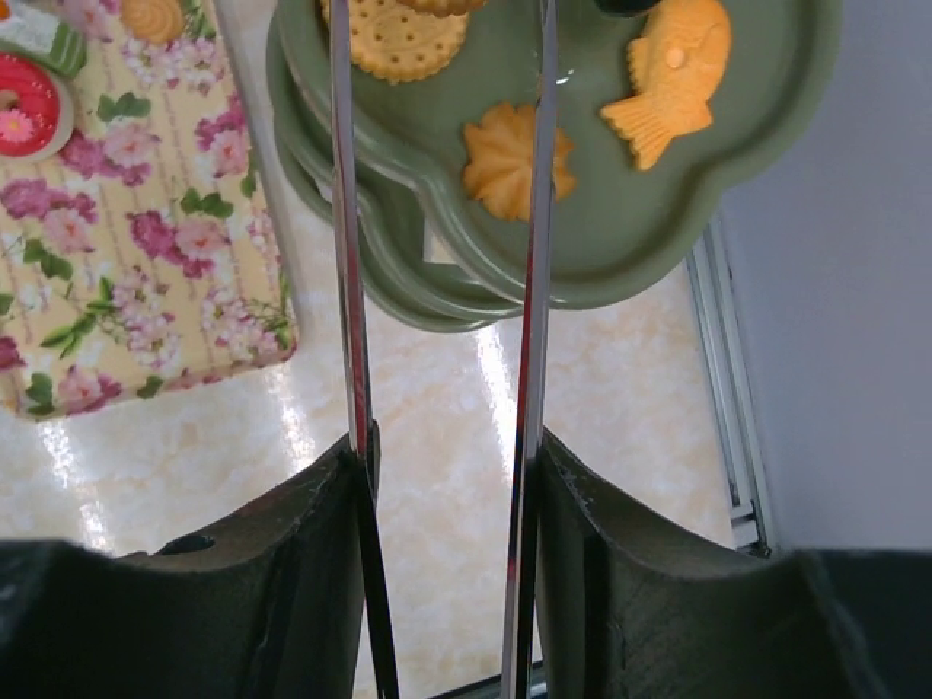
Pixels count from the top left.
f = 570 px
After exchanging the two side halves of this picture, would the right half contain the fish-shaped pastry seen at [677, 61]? no
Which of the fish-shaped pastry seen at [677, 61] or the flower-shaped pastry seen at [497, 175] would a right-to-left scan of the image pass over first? the fish-shaped pastry
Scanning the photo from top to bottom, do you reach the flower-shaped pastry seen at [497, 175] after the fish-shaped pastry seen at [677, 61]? yes
